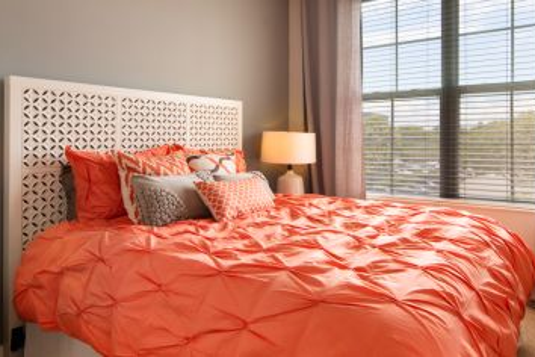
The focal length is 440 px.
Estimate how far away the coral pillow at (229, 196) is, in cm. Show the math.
Opposite edges: (203, 202), (274, 195)
Physical size ≈ 34.1 cm
Apparent size = √((274 − 203)² + (202 − 195)²) = 71 px
Depth = focal length × physical size ÷ apparent size = 440 × 34.1 ÷ 71 = 211.3 cm
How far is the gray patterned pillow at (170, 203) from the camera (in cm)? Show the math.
Opposite edges: (135, 205), (206, 205)
Physical size ≈ 32.1 cm
Apparent size = 206 − 135 = 71 px
Depth = focal length × physical size ÷ apparent size = 440 × 32.1 ÷ 71 = 198.9 cm
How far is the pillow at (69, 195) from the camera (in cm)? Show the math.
Opposite edges: (65, 164), (71, 220)
Physical size ≈ 27.8 cm
Apparent size = √((71 − 65)² + (220 − 164)²) = 56 px
Depth = focal length × physical size ÷ apparent size = 440 × 27.8 ÷ 56 = 218.4 cm
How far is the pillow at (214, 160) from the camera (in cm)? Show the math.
Opposite edges: (186, 160), (244, 160)
Physical size ≈ 34.5 cm
Apparent size = 244 − 186 = 58 px
Depth = focal length × physical size ÷ apparent size = 440 × 34.5 ÷ 58 = 261.7 cm
